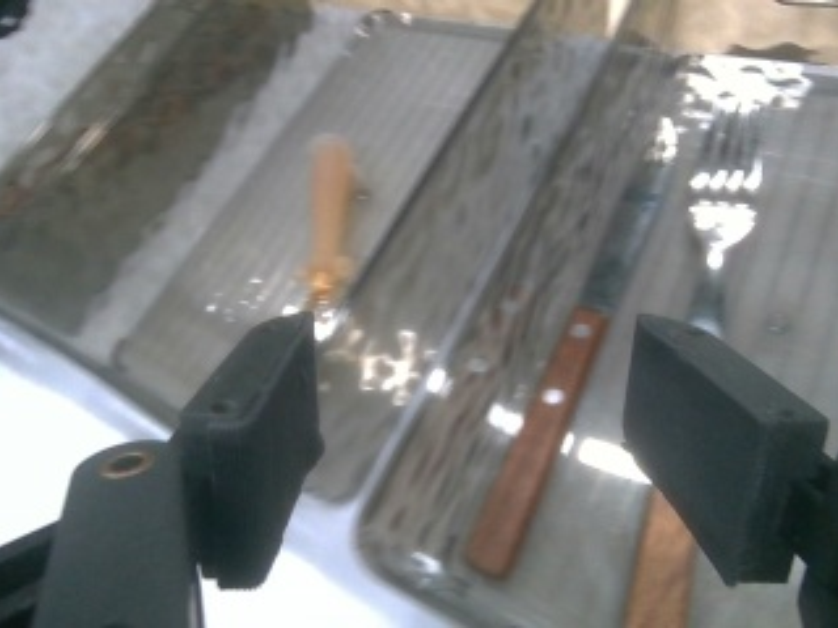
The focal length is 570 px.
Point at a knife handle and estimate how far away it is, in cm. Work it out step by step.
Pixel: (496, 537)
Opposite edges: (484, 570), (587, 310)
Size in pixels = sqrt((587 - 484)**2 + (570 - 310)**2) = 280 px
Physical size ~ 9.8 cm
Distance from the camera = focal length * physical size / size in pixels = 570 * 9.8 / 280 = 19.9 cm
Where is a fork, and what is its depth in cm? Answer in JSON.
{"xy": [724, 184], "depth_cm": 23.3}
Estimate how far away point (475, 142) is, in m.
0.19
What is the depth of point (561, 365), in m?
0.20
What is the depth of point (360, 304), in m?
0.16
